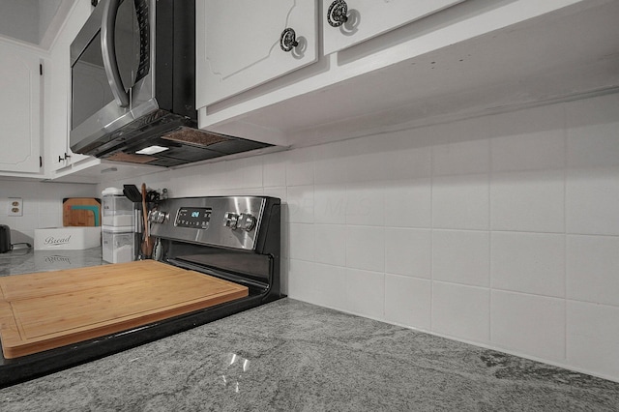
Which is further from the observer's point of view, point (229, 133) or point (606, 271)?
point (229, 133)

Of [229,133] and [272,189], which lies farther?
[272,189]

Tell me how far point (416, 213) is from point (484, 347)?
1.01 ft

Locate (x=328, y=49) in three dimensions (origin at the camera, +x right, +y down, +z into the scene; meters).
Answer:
(0.03, -0.25, 0.47)

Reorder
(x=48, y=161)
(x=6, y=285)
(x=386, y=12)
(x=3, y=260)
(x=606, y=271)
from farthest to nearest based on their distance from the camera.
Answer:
(x=48, y=161) > (x=3, y=260) > (x=6, y=285) > (x=606, y=271) > (x=386, y=12)

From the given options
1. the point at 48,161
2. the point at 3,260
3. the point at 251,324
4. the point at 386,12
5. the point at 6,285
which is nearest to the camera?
the point at 386,12

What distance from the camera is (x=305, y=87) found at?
0.52 m

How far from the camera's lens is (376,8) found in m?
0.41

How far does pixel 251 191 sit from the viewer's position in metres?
1.09

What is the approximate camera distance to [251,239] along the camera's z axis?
0.90m

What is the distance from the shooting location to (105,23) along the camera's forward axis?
79 cm

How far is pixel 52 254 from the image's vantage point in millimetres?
1722

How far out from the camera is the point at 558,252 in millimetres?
529

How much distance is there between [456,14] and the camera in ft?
1.18

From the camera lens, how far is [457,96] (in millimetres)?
591

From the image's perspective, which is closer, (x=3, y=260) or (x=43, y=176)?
(x=3, y=260)

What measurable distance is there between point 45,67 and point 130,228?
140 centimetres

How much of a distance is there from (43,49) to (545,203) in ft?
9.01

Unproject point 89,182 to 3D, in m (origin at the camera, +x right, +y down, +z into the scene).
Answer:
(-1.76, -0.19, 2.34)

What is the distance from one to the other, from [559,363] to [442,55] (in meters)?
0.57

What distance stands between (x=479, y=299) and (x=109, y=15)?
116cm

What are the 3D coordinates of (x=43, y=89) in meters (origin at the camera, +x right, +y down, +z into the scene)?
(-1.73, -0.76, 1.90)

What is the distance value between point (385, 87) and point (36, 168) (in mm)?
2321
